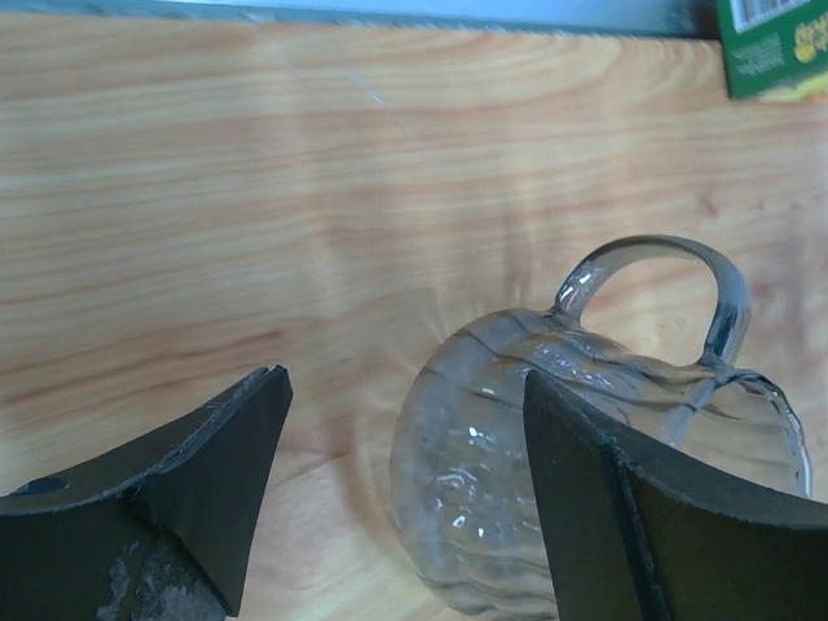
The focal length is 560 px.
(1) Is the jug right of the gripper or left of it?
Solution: right
